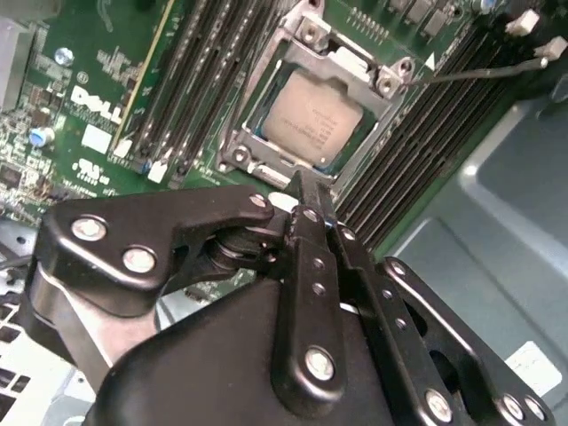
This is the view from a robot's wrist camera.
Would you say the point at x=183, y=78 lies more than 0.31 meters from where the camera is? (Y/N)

N

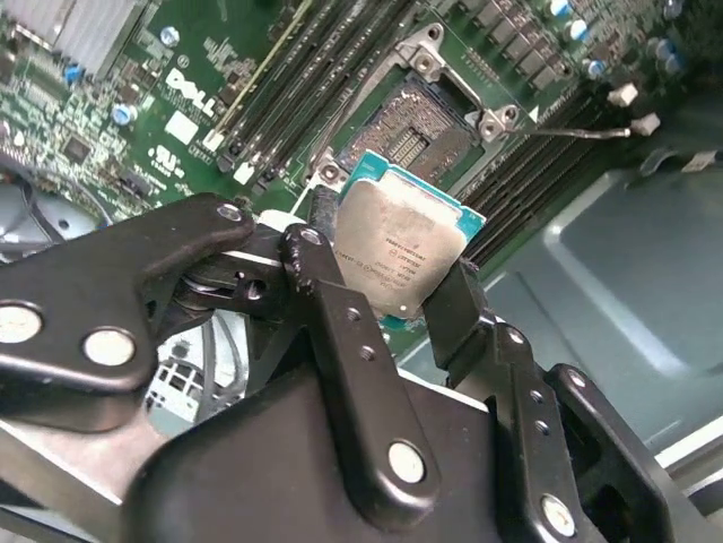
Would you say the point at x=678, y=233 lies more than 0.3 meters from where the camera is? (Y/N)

N

